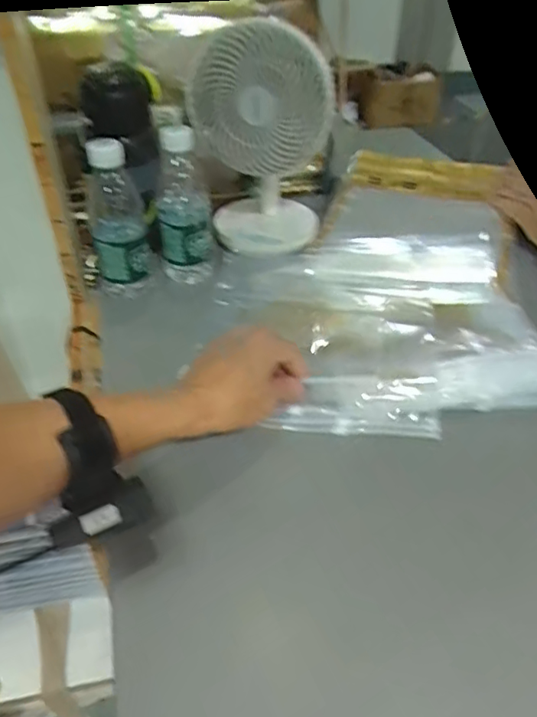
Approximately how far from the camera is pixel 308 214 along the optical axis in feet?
2.440

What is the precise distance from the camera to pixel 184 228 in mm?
649

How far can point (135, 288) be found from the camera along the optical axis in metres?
0.657

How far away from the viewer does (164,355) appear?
695 mm

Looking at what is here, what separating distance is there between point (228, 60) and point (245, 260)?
219mm

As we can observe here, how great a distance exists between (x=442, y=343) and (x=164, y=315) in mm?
316

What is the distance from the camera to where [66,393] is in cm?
41.8

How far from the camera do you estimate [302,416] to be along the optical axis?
0.518 metres

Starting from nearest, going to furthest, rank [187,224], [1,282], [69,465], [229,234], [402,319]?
[69,465] < [402,319] < [187,224] < [229,234] < [1,282]

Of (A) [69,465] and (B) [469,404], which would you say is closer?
(A) [69,465]

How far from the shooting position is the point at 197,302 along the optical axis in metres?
0.671

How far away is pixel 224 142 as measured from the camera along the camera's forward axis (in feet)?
2.198

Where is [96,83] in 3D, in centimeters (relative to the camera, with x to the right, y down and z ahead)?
(-20.1, -32.0, 66.1)

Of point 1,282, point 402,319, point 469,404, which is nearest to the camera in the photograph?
point 469,404

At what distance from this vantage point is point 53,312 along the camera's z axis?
98.6 centimetres

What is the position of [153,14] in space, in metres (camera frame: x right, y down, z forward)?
(-0.139, -0.414, 0.686)

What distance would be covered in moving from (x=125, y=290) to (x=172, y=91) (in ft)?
0.878

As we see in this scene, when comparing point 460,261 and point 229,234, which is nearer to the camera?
point 460,261

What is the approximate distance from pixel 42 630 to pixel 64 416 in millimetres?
522

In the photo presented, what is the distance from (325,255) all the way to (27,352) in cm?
60.6

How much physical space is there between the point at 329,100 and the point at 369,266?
0.621 ft

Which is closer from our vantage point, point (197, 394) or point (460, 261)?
point (197, 394)

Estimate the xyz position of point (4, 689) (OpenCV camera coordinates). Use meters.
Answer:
(-0.323, 0.403, 0.695)
